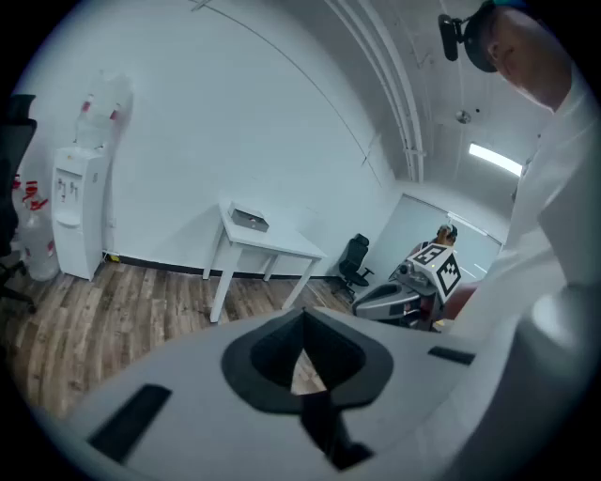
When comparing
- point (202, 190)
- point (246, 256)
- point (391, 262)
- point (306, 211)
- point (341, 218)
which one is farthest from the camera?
point (391, 262)

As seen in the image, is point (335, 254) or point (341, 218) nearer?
point (341, 218)

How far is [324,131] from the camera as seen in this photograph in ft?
3.91

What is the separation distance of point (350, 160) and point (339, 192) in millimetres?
432

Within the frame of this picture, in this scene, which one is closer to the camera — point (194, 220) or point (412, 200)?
point (194, 220)

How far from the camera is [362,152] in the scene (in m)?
1.64

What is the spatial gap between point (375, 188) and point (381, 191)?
1.006ft

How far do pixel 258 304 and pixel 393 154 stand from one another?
319.1 centimetres

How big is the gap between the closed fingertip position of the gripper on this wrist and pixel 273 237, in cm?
84.7

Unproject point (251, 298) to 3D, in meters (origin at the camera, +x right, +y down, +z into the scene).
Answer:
(-0.503, 0.578, 1.304)

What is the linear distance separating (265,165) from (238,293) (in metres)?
1.19

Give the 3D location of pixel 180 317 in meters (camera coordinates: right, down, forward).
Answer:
(-0.837, 0.532, 0.729)

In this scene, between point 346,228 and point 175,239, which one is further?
point 346,228

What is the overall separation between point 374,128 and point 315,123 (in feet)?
3.56

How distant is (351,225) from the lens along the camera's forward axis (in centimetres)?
234.4

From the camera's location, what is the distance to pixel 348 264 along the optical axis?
251.4 cm

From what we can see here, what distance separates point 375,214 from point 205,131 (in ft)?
9.72

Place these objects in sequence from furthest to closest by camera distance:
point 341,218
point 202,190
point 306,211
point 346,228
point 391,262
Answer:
point 391,262, point 346,228, point 341,218, point 306,211, point 202,190

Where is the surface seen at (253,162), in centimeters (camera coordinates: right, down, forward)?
(-38.1, -61.0, 99.1)

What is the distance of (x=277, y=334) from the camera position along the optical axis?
75mm

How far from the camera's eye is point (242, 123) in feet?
2.61

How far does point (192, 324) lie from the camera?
744 mm

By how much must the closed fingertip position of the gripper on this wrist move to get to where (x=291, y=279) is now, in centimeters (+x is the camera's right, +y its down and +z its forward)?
(-15.9, 52.2, 191.0)

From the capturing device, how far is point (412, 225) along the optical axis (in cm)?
239.7

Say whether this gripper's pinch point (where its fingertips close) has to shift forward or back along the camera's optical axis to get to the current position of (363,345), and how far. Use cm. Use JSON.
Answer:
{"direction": "back", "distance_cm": 5.3}

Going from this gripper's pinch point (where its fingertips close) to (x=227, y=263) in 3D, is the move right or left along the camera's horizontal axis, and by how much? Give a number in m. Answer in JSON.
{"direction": "left", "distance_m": 0.426}

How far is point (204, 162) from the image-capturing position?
789mm
